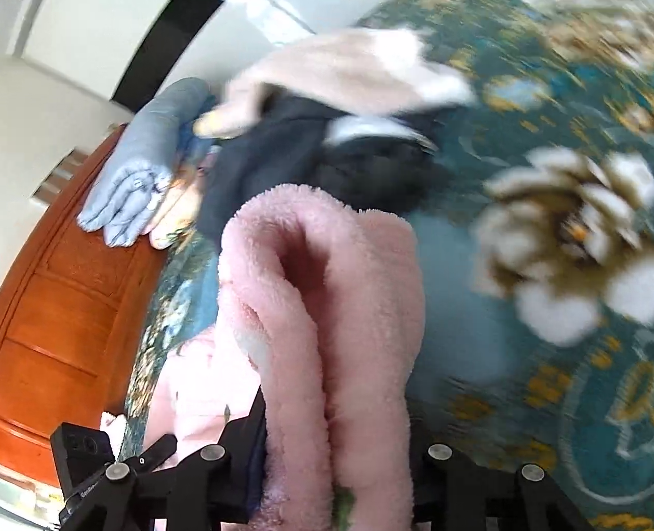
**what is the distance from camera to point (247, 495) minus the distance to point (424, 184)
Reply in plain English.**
My estimate is -0.246 metres.

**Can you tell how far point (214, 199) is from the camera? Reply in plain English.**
Point (214, 199) sits about 0.359 metres away.

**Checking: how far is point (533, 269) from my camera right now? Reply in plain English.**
It's about 0.182 metres away.

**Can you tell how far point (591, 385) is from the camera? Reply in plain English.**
Maybe 0.120 metres.

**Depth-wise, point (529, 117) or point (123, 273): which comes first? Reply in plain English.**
point (529, 117)

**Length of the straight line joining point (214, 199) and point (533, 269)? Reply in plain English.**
I'd say 0.332 metres.

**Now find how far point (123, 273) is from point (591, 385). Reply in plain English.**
Around 1.344 metres, point to point.

